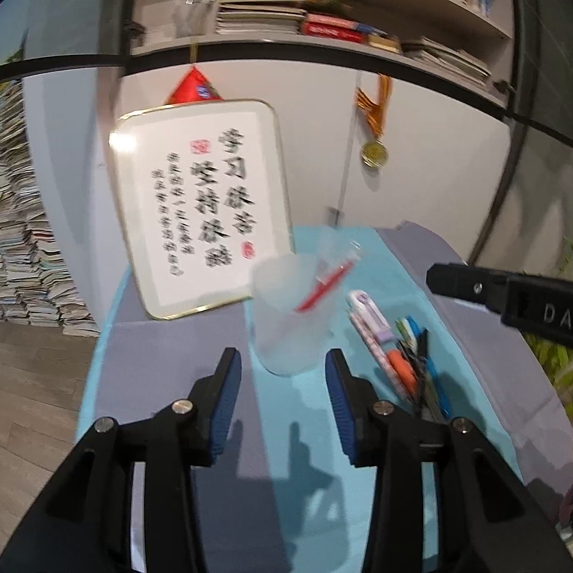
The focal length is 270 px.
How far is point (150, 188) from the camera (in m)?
0.25
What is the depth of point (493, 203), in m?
0.68
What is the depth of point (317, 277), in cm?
23.2
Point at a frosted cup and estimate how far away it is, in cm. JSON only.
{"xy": [288, 339], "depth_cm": 21.7}
